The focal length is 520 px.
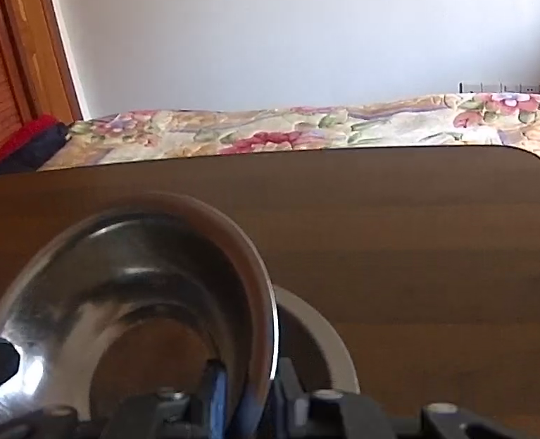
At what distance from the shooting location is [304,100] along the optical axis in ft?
6.978

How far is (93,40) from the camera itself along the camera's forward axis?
7.194ft

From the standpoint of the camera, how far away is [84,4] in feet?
6.910

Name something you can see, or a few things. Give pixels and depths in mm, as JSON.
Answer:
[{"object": "bench", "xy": [422, 238], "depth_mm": 319}]

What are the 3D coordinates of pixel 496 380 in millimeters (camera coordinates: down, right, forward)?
(72, 104, 210)

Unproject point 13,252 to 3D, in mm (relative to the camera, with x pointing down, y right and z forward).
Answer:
(26, -214, 392)

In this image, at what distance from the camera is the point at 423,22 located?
184.4 centimetres

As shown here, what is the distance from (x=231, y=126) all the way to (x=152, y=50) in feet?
3.380

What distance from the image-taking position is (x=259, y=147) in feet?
3.985

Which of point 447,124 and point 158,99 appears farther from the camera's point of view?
point 158,99

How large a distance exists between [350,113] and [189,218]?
122.4 centimetres

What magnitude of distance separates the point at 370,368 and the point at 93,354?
12.9cm

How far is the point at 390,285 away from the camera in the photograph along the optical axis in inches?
11.23

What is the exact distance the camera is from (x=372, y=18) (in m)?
1.887

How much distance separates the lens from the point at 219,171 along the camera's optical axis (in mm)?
460

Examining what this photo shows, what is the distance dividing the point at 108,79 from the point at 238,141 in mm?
1306

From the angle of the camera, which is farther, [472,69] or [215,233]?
[472,69]
